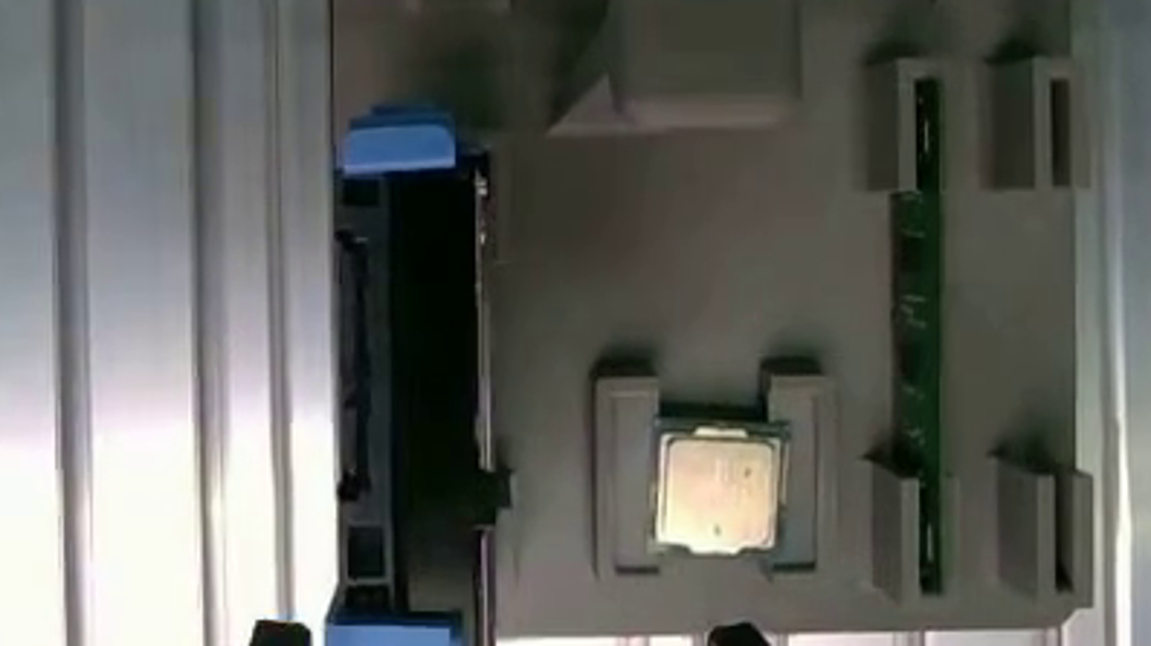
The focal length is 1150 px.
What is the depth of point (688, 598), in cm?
32.0
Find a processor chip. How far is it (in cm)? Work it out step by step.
Location: (717, 473)
Edge pixels: (713, 555), (723, 431)
Span in the image = √((723 − 713)² + (555 − 431)²) = 124 px
Real span ≈ 3.4 cm
Depth = focal length × real span ÷ span in the image = 1150 × 3.4 ÷ 124 = 31.5 cm
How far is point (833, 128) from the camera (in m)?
0.32
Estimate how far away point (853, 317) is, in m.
0.32
